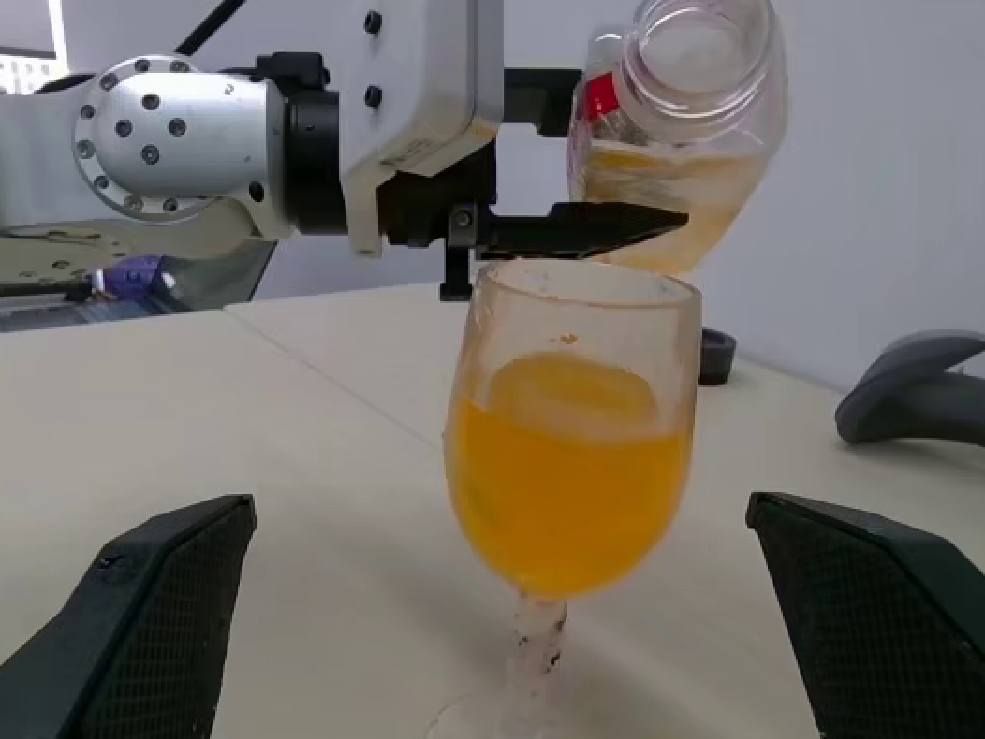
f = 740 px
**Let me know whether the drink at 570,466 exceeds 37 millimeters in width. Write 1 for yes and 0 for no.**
1

